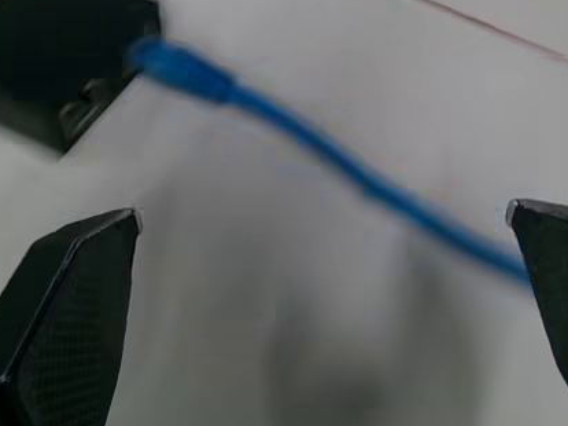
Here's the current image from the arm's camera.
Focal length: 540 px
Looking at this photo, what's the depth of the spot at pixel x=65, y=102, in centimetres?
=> Roughly 13.9 centimetres.
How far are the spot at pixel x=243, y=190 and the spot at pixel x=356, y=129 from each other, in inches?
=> Close to 1.7 inches.
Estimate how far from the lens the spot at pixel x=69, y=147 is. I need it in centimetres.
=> 14.8 centimetres, roughly.
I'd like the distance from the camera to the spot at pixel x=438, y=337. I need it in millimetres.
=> Somewhere near 134 millimetres.
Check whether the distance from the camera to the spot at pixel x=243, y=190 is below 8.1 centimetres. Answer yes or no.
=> No
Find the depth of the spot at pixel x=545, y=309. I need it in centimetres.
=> Estimated at 9.2 centimetres.
